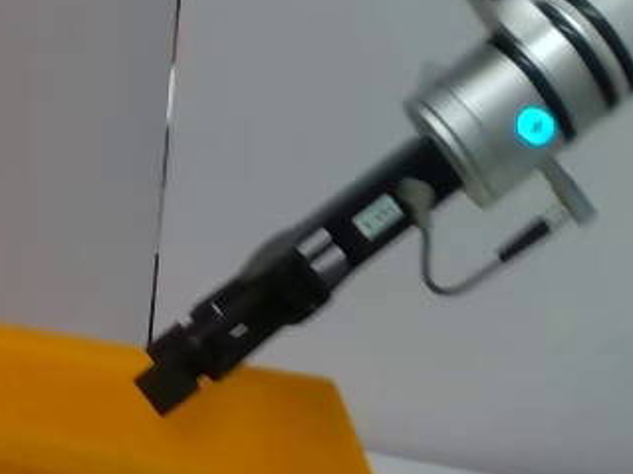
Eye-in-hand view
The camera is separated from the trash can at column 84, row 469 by 17.3 inches.
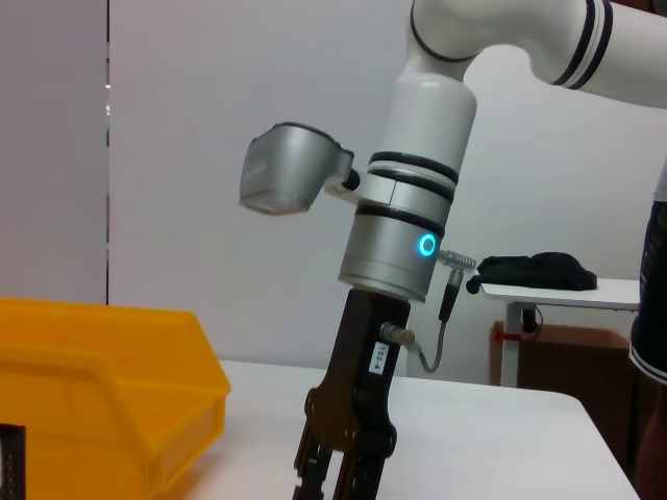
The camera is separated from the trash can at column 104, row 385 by 15.6 inches.
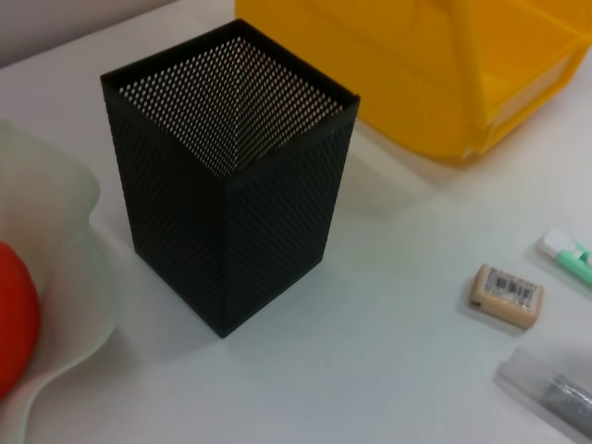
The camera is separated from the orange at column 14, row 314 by 8.9 inches.
